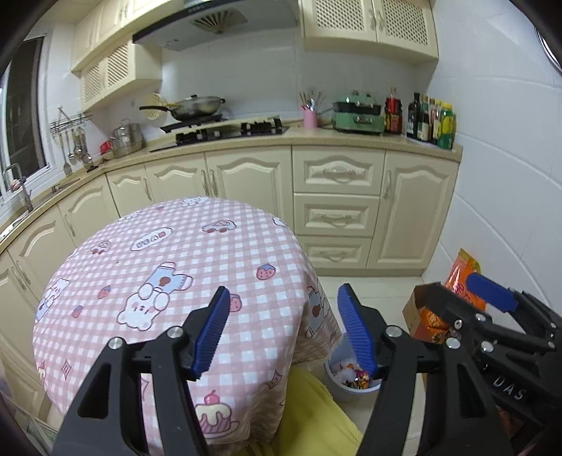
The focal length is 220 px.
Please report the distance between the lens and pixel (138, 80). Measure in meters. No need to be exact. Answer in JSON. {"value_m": 0.95}
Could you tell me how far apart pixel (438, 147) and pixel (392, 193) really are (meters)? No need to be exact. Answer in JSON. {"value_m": 0.35}
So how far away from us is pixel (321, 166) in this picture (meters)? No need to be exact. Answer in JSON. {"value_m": 0.88}
